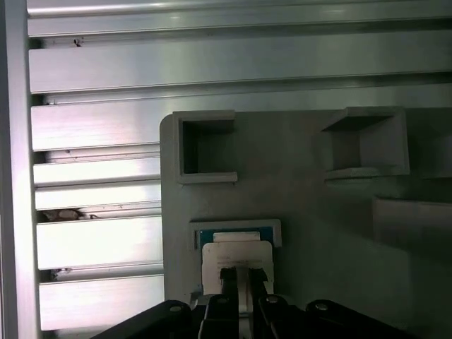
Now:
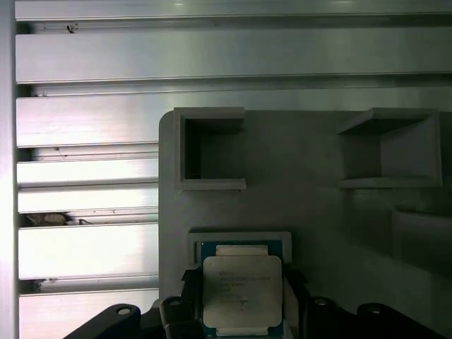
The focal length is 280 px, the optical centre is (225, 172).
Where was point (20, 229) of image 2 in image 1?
[37, 225]
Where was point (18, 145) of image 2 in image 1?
[34, 149]
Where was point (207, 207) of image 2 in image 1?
[205, 200]
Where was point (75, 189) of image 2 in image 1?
[85, 187]
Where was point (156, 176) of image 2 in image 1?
[158, 173]
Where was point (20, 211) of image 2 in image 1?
[37, 208]
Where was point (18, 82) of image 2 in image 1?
[32, 92]
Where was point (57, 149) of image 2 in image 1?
[68, 151]
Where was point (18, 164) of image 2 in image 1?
[34, 166]
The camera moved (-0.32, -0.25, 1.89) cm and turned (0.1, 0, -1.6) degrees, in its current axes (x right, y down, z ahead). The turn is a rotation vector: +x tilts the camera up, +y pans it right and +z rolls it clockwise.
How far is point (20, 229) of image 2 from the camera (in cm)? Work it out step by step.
In image 1: (37, 225)
Lens distortion: small
Without the rotation = (37, 225) rotated by (-0.1, 0, 1.6) degrees = (36, 220)
Parallax in x = 36 - 20 = 16 px
Pixels from centre = 36 - 225 = -189 px
Depth = (focal length * move right - pixels from centre * move ahead) / parallax = (280 * (-0.32) - (-189) * 1.89) / 16 = (-89.6 - (-357.21)) / 16 = 267.61 / 16 = 16.7 cm
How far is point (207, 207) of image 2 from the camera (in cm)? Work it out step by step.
In image 1: (205, 200)
Lens distortion: small
Without the rotation = (205, 200) rotated by (-0.1, 0, 1.6) degrees = (204, 200)
Parallax in y = 200 - 207 = -7 px, too small to triangulate
Depth by eye ~ 16.5 cm
